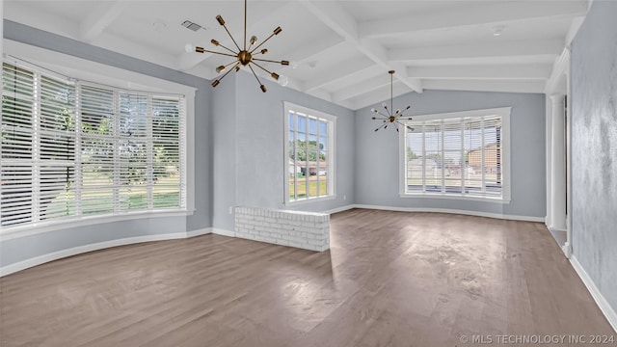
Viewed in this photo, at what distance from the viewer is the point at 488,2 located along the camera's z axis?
4172 mm

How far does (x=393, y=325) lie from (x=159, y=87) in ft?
15.4

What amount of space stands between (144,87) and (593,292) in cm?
605

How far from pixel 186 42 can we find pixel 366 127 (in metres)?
5.52

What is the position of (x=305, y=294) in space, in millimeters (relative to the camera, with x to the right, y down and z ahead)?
(-32, 1152, 3238)

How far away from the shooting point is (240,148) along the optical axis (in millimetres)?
5750

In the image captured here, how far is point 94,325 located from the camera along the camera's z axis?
2.69 metres

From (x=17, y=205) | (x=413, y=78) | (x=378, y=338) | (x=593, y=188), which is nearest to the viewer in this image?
(x=378, y=338)

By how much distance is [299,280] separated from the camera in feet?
11.8

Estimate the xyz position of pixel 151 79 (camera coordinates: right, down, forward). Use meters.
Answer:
(-2.38, -1.43, 5.16)

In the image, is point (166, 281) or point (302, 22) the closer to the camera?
point (166, 281)

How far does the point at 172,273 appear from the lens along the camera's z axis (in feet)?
12.6

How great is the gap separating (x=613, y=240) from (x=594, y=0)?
92.1 inches

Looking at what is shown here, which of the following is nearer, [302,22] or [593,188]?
[593,188]

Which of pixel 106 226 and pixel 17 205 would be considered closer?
pixel 17 205

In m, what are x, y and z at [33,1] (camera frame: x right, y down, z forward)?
(-3.11, -1.94, 3.84)

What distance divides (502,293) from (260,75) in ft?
16.4

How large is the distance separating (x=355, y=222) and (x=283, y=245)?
245cm

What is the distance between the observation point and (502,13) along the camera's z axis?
13.5 ft

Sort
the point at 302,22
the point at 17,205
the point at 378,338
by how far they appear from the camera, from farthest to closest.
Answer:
the point at 302,22
the point at 17,205
the point at 378,338

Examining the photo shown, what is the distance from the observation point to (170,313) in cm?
287

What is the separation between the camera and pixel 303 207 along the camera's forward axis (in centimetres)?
738

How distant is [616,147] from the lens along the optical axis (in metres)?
2.68
